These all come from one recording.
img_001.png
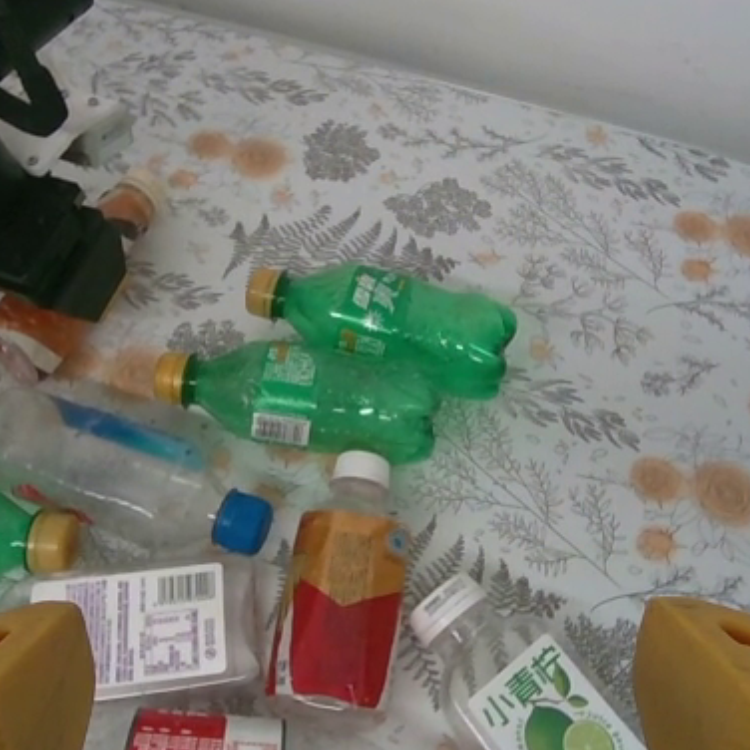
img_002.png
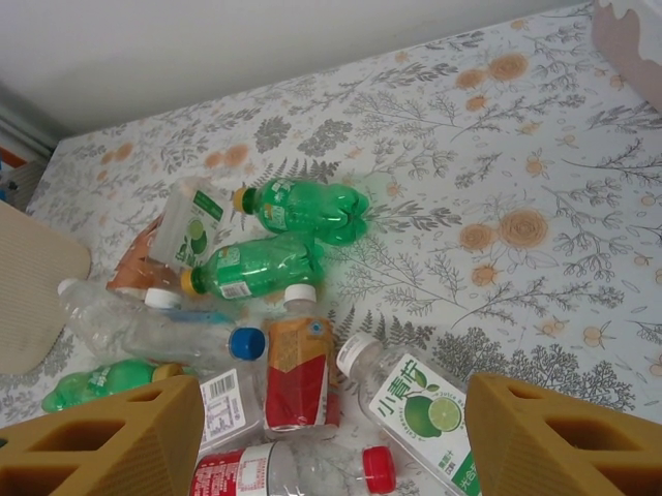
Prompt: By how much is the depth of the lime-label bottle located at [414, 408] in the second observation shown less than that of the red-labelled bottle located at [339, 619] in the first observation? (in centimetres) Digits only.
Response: 6.0

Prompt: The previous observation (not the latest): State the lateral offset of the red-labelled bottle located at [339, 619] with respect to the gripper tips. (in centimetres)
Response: left by 0.9

